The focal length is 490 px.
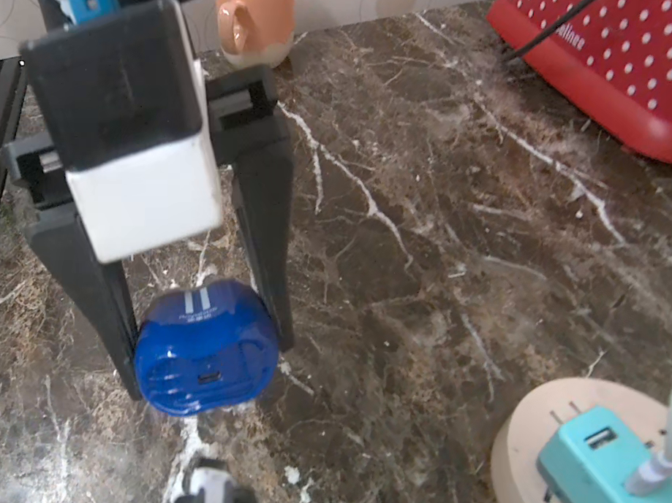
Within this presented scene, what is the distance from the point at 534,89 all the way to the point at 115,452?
0.51 m

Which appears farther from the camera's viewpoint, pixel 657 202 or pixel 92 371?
pixel 657 202

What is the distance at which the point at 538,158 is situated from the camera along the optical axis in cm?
48.8

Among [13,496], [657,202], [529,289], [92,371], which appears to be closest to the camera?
[13,496]

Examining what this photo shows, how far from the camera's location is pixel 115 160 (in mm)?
92

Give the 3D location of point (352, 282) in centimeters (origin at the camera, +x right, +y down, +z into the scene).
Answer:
(0.7, 2.2, 38.1)

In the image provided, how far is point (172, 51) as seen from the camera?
0.09 meters

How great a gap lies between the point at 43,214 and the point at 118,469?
0.590ft

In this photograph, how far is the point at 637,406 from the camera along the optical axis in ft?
1.01

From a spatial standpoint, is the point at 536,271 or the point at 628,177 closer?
the point at 536,271

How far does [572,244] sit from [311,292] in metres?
0.20

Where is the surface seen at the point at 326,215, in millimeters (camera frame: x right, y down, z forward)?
(-13, -28, 424)

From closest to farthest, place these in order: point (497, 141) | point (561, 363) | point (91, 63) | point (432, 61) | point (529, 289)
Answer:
point (91, 63) → point (561, 363) → point (529, 289) → point (497, 141) → point (432, 61)

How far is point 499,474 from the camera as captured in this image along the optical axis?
11.41 inches

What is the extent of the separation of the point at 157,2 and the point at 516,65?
0.57 meters

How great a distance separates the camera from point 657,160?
19.41 inches

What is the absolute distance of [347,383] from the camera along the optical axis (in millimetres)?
328

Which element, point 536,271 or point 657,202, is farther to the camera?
point 657,202

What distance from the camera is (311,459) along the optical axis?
295 mm

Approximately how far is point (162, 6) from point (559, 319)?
1.146 ft

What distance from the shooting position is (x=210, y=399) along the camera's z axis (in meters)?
0.17

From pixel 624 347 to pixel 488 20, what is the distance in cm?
39.8

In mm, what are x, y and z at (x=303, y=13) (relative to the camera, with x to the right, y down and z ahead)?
(-52, -310, 687)
